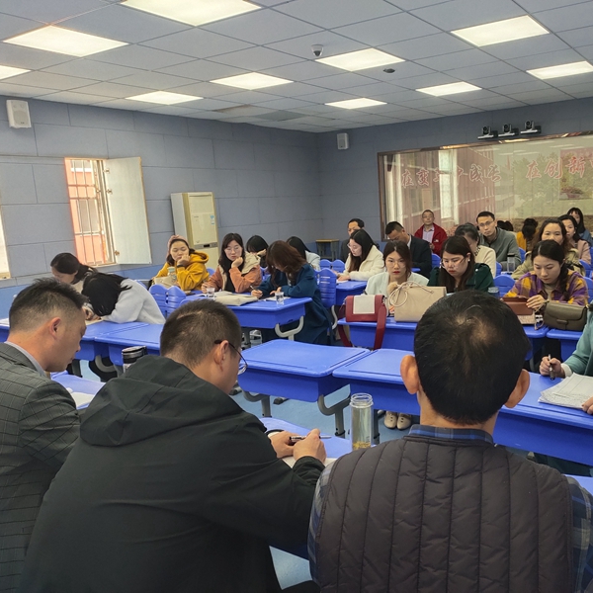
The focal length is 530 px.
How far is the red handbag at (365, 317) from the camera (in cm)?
298.2
